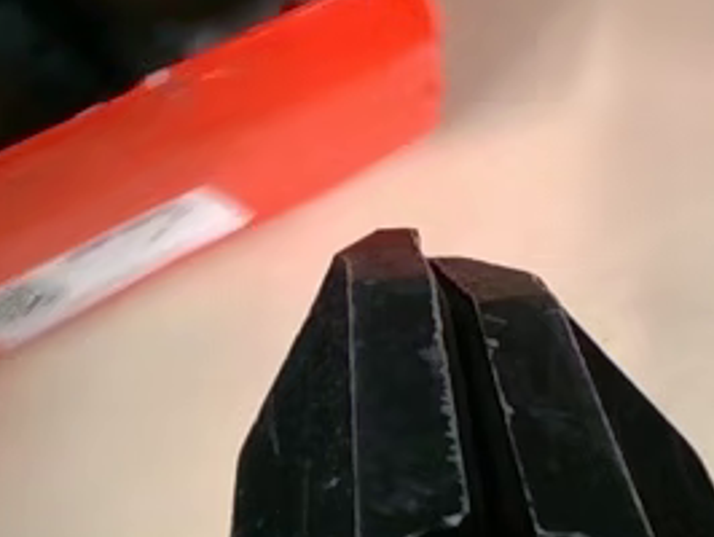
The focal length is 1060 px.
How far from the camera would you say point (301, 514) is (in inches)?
2.59

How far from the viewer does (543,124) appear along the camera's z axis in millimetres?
204

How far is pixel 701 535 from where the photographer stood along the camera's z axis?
0.215ft

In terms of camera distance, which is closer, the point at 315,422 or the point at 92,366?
the point at 315,422

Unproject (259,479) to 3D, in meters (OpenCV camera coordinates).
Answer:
(-0.006, 0.014, 0.070)

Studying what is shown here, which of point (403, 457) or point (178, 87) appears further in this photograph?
point (178, 87)

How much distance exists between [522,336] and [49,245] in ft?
0.364

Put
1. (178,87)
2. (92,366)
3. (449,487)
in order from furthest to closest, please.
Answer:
1. (92,366)
2. (178,87)
3. (449,487)

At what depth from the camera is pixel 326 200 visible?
0.204 meters

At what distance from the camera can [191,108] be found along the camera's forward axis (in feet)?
0.471

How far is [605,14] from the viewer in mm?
207

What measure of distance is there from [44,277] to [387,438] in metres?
0.126

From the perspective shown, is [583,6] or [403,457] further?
[583,6]

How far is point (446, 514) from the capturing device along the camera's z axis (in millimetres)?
62

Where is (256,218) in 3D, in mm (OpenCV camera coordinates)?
(-19, -10, 201)

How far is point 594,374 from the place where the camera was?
7.5 centimetres

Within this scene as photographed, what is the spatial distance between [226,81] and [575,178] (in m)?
0.085

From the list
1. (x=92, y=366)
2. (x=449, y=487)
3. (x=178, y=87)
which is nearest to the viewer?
(x=449, y=487)

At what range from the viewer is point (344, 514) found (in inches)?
2.52

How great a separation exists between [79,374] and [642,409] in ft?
0.495

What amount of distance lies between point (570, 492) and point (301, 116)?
10.6cm

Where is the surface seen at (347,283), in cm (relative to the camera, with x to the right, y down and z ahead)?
(-0.1, 0.1, 8.4)

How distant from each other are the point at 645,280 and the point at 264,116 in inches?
3.18
